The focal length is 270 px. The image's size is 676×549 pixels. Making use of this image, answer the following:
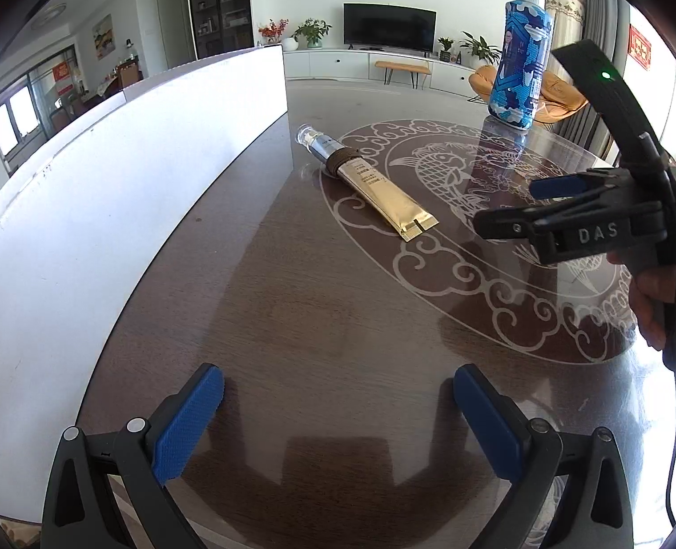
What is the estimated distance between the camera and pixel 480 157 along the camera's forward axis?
253 millimetres

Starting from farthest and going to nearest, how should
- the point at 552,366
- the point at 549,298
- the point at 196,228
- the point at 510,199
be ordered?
1. the point at 510,199
2. the point at 196,228
3. the point at 549,298
4. the point at 552,366

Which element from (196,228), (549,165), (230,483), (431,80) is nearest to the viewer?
(230,483)

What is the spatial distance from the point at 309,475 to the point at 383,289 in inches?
3.86

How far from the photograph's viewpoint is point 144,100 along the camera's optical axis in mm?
110

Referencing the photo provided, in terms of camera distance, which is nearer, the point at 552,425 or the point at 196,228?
the point at 552,425

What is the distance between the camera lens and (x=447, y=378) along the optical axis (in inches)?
4.43

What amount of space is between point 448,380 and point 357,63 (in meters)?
2.905

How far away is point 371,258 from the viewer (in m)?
0.157

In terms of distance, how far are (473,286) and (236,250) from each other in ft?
0.473

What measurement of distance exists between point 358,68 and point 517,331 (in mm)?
2876

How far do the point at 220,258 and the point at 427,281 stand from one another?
4.87 inches

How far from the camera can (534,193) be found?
0.193m

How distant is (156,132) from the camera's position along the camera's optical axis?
131 millimetres

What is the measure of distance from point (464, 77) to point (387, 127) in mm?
2630

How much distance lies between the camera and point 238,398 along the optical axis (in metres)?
0.107

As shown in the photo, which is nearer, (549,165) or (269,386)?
(269,386)

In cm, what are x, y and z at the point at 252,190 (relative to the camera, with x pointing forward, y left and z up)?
(20.3, 6.8, 6.7)

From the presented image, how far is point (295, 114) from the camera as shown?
0.323 metres

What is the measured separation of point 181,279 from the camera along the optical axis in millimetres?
148

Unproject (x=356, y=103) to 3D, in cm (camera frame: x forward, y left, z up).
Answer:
(35.2, -2.7, 25.6)

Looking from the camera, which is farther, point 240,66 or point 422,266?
point 240,66

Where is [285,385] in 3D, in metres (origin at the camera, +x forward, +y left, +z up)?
(0.112, 0.023, -0.048)
